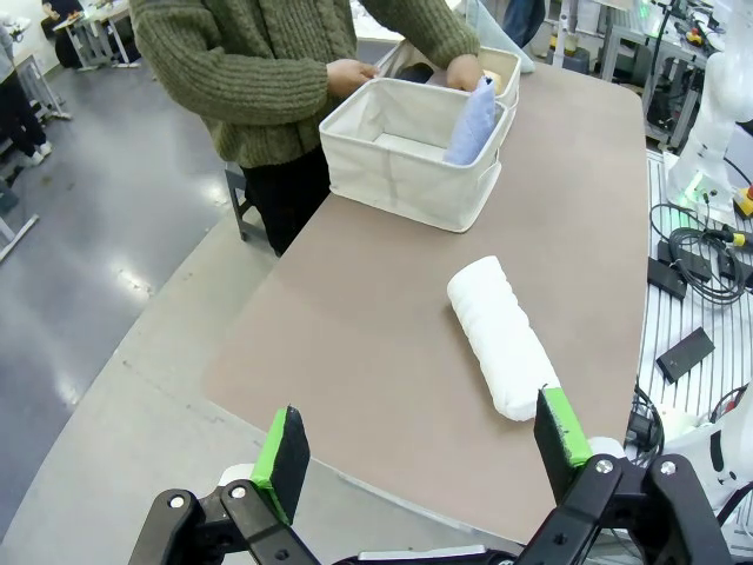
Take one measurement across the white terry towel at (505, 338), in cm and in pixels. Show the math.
Real size: about 7.8 cm
Endpoints: (475, 352), (530, 327)
Size in the image = sqrt((530 - 475)^2 + (352 - 327)^2) = 60 px
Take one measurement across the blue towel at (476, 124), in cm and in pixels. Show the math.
Real size: about 5.7 cm
Endpoints: (460, 116), (491, 132)
Size in the image = sqrt((491 - 460)^2 + (132 - 116)^2) = 35 px
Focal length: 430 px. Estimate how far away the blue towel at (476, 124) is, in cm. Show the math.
Distance = focal length * real size / size in the image = 430 * 5.7 / 35 = 70.0 cm
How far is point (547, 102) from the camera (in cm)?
94.0
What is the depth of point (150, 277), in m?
1.881
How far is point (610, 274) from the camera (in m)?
0.639
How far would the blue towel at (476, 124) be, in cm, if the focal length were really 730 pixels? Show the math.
Distance = focal length * real size / size in the image = 730 * 5.7 / 35 = 118.9 cm
